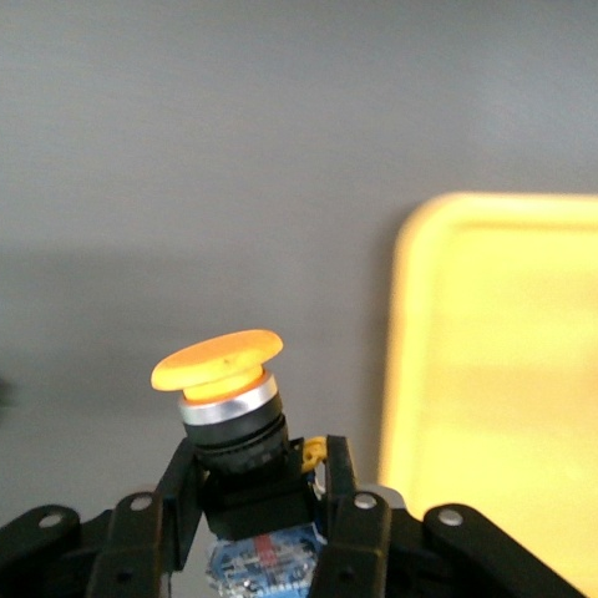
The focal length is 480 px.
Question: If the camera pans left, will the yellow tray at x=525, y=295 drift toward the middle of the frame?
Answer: no

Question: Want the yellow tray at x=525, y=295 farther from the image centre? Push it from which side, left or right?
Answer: left

